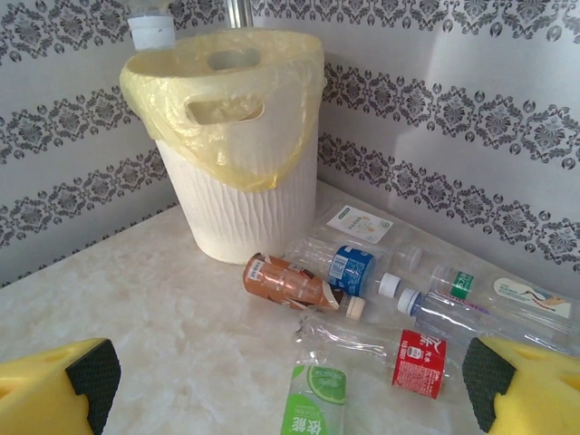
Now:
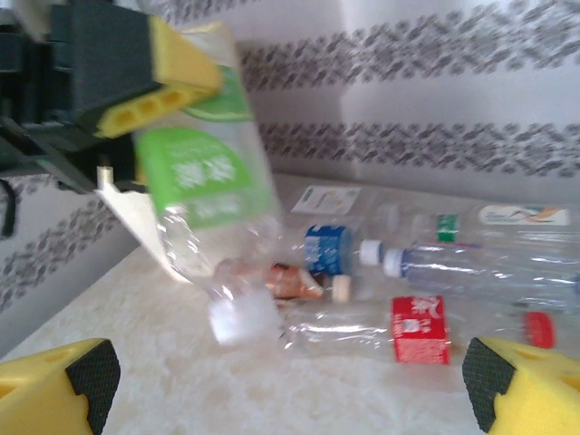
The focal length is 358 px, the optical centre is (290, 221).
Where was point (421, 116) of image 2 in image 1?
[468, 177]
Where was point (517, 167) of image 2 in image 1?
[539, 249]
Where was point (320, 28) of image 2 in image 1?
[402, 70]
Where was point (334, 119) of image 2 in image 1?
[387, 150]
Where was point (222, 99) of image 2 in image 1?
moved
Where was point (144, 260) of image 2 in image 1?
[177, 222]
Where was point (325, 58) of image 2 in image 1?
[398, 96]
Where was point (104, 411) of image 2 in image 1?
on the gripper
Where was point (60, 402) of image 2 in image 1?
on the gripper
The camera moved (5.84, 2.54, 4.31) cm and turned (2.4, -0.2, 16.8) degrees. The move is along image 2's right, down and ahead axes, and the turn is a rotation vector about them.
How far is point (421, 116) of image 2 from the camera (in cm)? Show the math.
Same point in image 1: (468, 177)
Lens distortion: small
With the camera's turn undone = (468, 177) rotated by (-2.4, 0.2, -16.8) degrees = (450, 143)
Parallax in x = 450 - 421 = 29 px
Pixels from centre = 450 - 290 = 160 px
Depth = (focal length * move right - pixels from centre * move ahead) / parallax = (358 * 5.84 - 160 * 4.31) / 29 = (2090.72 - 689.6) / 29 = 1401.12 / 29 = 48.3 cm
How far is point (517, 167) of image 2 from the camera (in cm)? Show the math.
Same point in image 1: (539, 249)
Lens distortion: small
With the camera's turn undone = (539, 249) rotated by (-2.4, 0.2, -16.8) degrees = (540, 190)
Parallax in x = 540 - 517 = 23 px
Pixels from centre = 540 - 290 = 250 px
Depth = (focal length * move right - pixels from centre * move ahead) / parallax = (358 * 5.84 - 250 * 4.31) / 23 = (2090.72 - 1077.5) / 23 = 1013.22 / 23 = 44.1 cm
